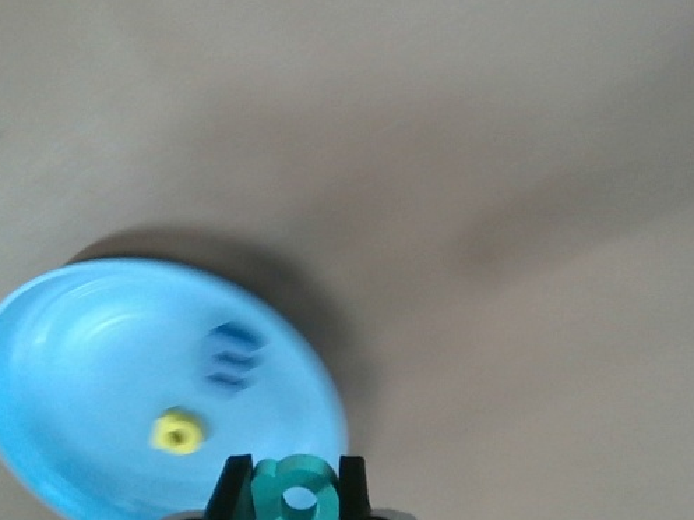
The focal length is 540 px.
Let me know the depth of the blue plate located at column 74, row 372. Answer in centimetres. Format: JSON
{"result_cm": 29.1}
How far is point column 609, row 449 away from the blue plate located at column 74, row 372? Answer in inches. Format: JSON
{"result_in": 11.6}
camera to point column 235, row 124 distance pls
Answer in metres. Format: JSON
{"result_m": 0.234}
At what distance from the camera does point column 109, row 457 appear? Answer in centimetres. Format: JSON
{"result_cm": 31.3}
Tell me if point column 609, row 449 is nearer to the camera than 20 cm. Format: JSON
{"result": false}
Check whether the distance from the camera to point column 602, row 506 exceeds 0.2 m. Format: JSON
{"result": true}
